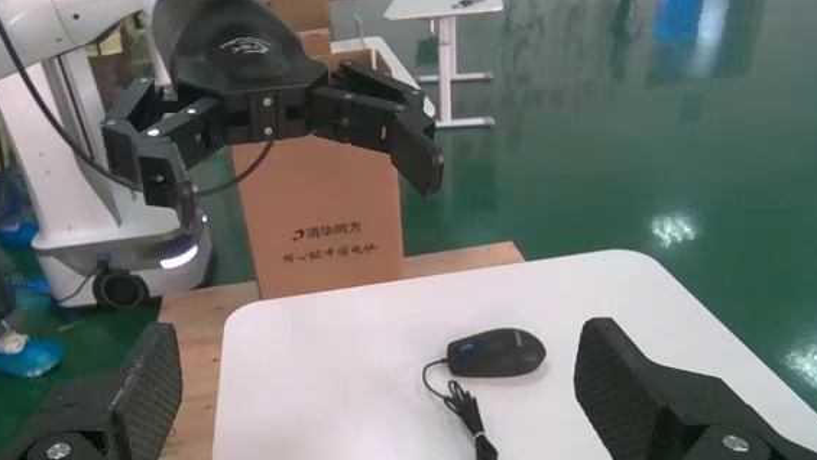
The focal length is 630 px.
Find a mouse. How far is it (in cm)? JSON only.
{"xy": [499, 352], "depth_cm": 66.7}
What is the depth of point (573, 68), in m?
3.390
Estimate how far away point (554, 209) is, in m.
2.282
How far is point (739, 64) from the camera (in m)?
3.259
